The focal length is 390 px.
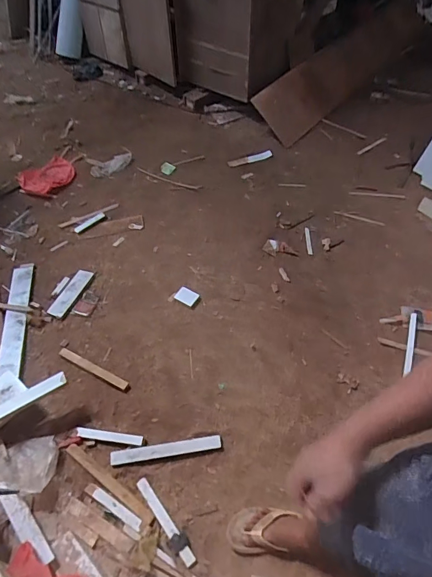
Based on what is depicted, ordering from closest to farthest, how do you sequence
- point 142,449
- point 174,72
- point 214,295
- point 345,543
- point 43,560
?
point 345,543, point 43,560, point 142,449, point 214,295, point 174,72

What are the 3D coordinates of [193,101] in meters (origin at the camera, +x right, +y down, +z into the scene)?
(-0.151, -1.234, 2.602)

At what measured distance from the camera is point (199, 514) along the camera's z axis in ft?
3.90

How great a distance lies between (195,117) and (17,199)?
1236 millimetres

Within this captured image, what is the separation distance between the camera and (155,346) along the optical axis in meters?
1.51

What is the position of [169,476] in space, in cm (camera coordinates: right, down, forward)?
(-14.5, 59.3, 124.3)

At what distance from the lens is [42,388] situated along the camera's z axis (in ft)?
4.13

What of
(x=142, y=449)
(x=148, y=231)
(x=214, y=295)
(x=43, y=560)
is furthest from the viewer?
(x=148, y=231)

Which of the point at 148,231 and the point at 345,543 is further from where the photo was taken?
the point at 148,231

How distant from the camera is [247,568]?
108.7 cm

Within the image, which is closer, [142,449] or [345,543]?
[345,543]

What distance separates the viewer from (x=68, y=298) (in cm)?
164.8

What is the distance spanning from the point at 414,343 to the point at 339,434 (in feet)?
4.08

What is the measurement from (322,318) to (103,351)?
874 millimetres

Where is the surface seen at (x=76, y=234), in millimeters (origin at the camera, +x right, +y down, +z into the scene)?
(-676, -264, 1911)

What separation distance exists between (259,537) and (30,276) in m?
1.34

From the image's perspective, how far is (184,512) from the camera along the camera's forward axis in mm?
1187

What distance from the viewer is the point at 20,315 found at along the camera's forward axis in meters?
1.56

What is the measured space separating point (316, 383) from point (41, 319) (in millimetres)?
1095

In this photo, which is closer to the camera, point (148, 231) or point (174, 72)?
point (148, 231)

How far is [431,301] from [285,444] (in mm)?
921

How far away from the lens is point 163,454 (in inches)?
50.13

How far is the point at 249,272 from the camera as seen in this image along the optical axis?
175.6cm
